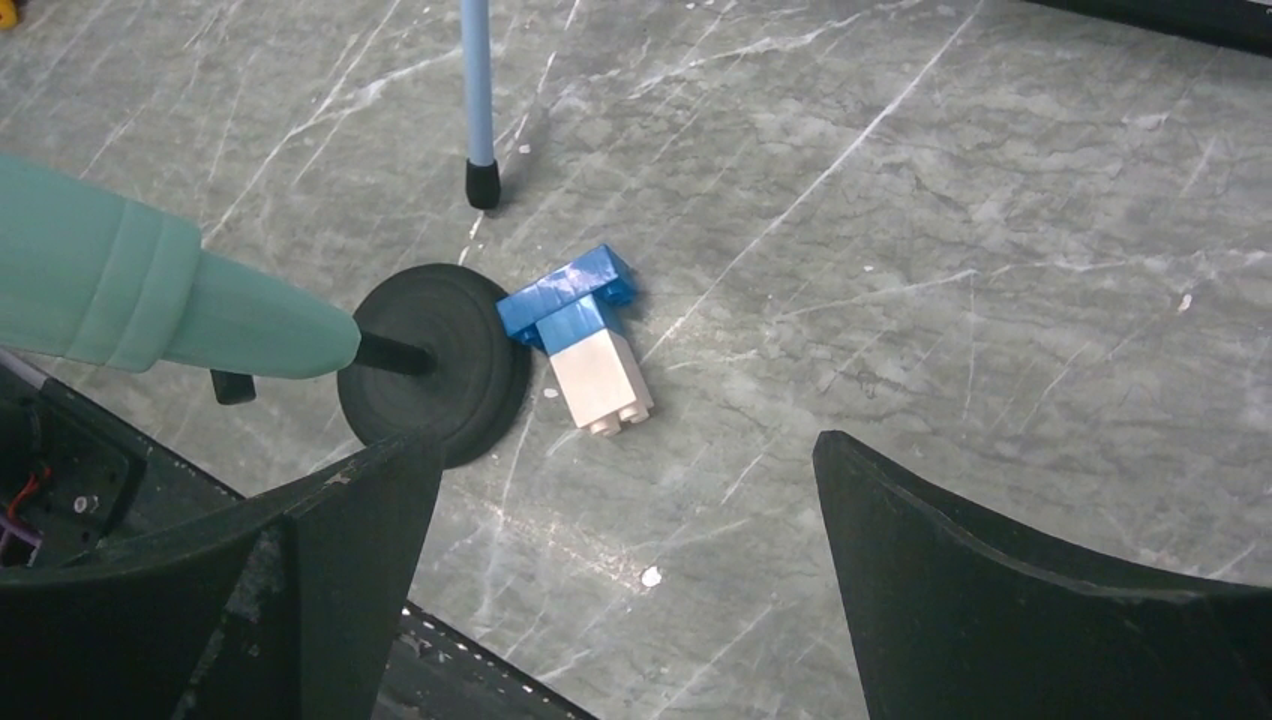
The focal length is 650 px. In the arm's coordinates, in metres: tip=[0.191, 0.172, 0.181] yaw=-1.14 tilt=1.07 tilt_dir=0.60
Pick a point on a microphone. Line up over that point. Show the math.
Microphone: at (137, 293)
Where the gripper would land: (743, 458)
Offset right in the picture ≈ -0.070 m
Offset up in the picture ≈ 0.023 m
Picture right, in the arm's axes = (cos(yaw), sin(yaw)) = (cos(-1.14), sin(-1.14)) = (0.418, -0.909)
Picture up, in the arm's axes = (-sin(yaw), cos(yaw)) = (0.909, 0.418)
Move = offset right * picture right + offset up * picture up = -0.070 * (0.418, -0.909) + 0.023 * (0.909, 0.418) = (-0.008, 0.073) m
New position = tip + move = (0.191, 0.172) + (-0.008, 0.073) = (0.183, 0.245) m
Length of the move = sqrt((-0.008)^2 + 0.073^2) = 0.073 m
Already lined up (within 0.02 m)? 0.073 >= 0.02, so no
